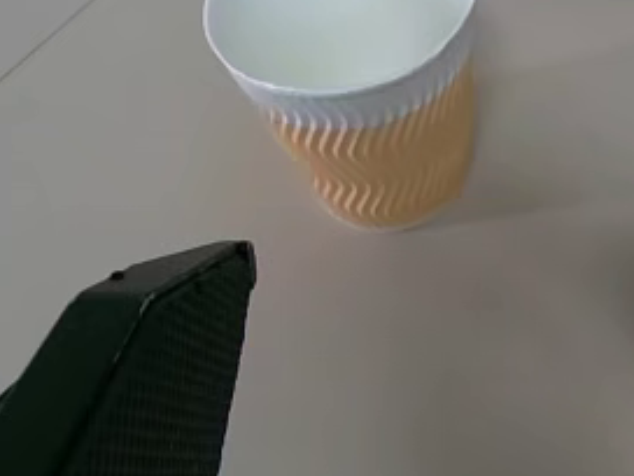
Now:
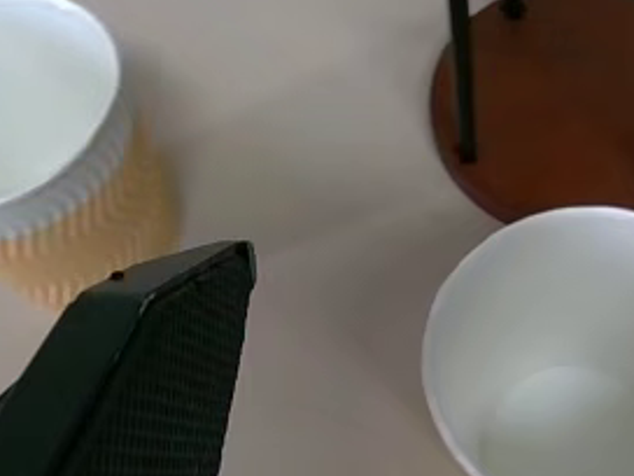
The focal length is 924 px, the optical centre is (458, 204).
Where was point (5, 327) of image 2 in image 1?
[296, 220]
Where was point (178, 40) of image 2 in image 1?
out of view
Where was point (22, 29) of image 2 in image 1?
out of view
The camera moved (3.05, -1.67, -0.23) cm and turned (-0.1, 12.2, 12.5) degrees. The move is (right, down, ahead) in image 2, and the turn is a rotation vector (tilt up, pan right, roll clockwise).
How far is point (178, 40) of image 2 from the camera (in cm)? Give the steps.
Same point in image 1: out of view, so can't triangulate
Depth ≈ 35.7 cm
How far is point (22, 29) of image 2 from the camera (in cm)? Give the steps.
Same point in image 1: out of view, so can't triangulate
Depth ≈ 26.3 cm
